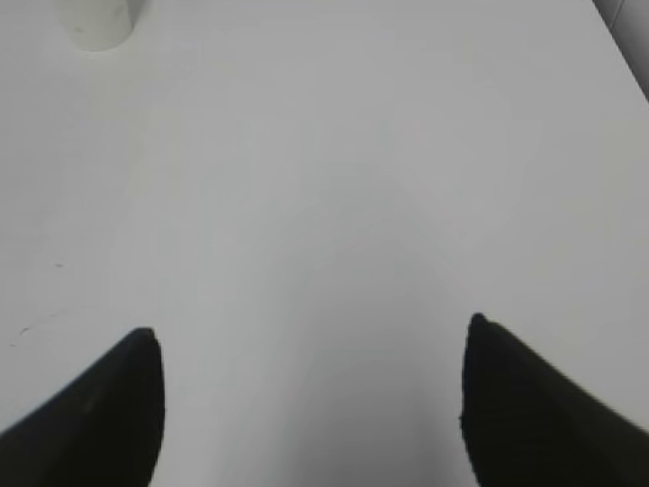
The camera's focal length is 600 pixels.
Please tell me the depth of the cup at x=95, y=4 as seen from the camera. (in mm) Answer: 479 millimeters
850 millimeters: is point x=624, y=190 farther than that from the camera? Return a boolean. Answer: False
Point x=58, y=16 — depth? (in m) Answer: 0.489 meters
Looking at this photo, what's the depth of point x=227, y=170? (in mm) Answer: 436 millimeters
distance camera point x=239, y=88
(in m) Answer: 0.485 meters
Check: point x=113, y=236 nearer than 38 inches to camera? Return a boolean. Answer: True
